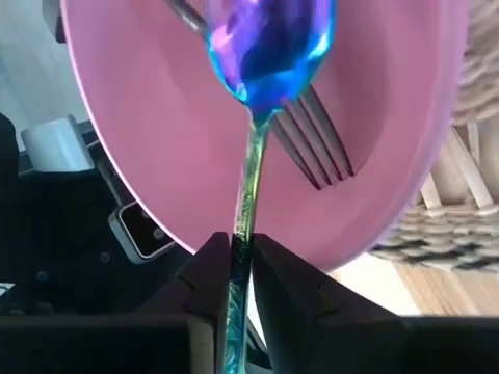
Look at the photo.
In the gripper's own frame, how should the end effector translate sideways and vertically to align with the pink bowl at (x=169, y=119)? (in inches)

Shift 1.2 in left and 1.2 in up.

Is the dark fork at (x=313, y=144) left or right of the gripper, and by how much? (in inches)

Maybe 1.3 in right.

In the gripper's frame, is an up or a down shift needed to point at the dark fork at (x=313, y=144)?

Move up.

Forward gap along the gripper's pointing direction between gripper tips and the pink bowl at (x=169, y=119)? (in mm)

Still 74 mm.

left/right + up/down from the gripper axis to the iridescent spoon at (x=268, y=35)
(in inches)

Shift 0.2 in right and 2.5 in up.

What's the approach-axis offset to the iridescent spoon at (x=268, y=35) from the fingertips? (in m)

0.007 m.

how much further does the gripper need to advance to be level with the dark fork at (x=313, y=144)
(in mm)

42 mm or so.

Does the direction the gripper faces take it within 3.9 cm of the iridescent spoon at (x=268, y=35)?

no

